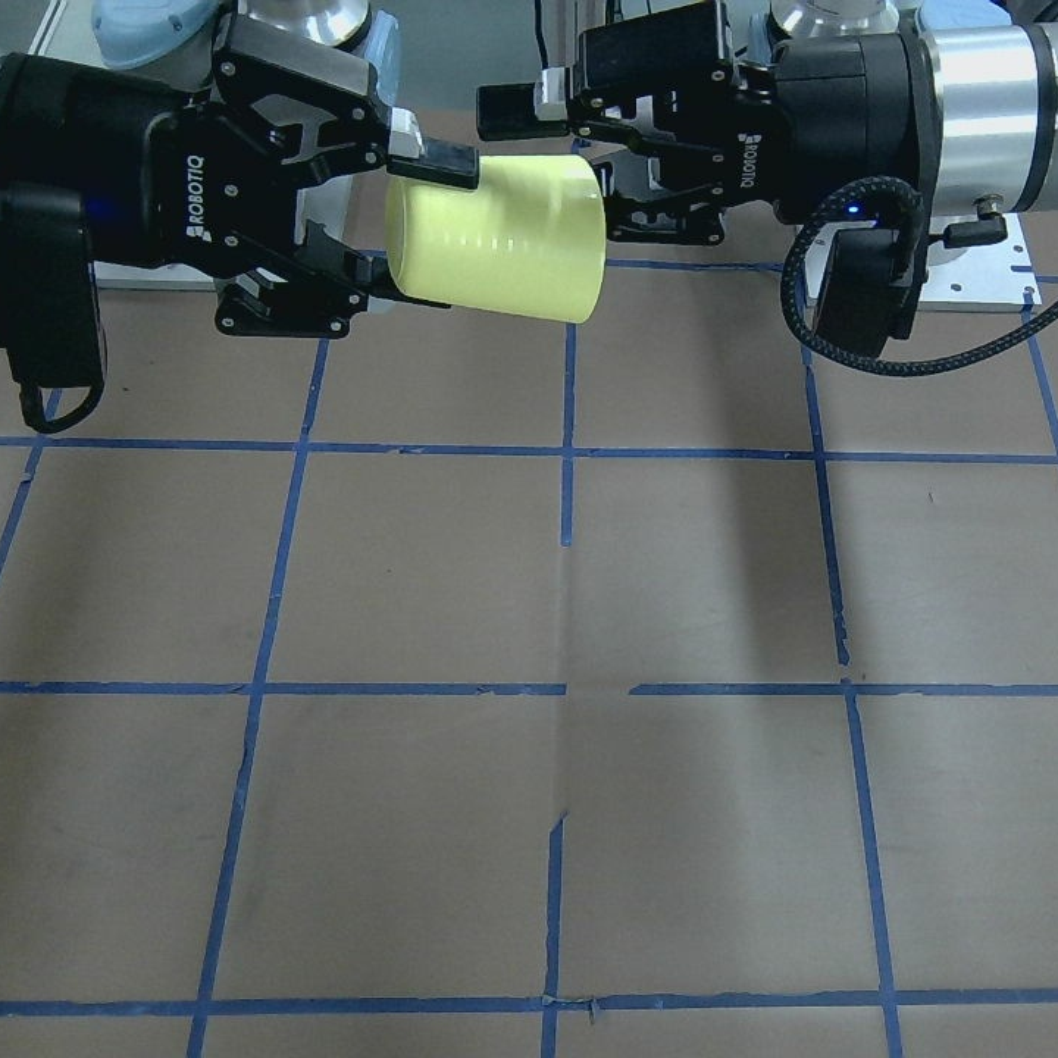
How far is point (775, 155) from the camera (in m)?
0.43
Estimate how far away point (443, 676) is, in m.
0.86
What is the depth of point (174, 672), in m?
0.84
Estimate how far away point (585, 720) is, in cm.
83.7
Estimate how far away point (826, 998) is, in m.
0.74
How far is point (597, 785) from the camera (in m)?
0.81
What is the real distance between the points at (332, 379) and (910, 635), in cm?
59.7
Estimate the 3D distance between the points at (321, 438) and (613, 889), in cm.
49.6
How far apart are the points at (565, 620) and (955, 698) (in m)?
0.34
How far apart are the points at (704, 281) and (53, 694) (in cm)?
72.2
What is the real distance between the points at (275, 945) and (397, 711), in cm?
19.2
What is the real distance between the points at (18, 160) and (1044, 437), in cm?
88.4
